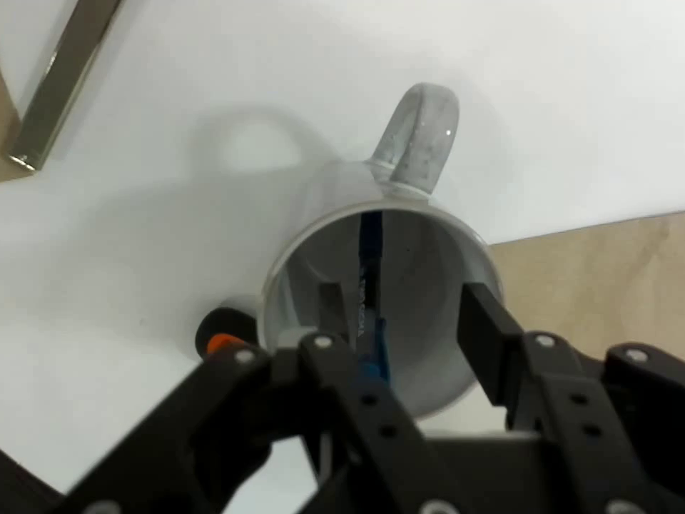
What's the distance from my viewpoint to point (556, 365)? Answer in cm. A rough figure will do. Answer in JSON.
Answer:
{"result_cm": 12}
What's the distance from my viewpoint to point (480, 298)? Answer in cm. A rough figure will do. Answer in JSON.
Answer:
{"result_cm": 16}
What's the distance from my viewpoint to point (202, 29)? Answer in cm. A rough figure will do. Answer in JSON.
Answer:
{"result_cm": 26}
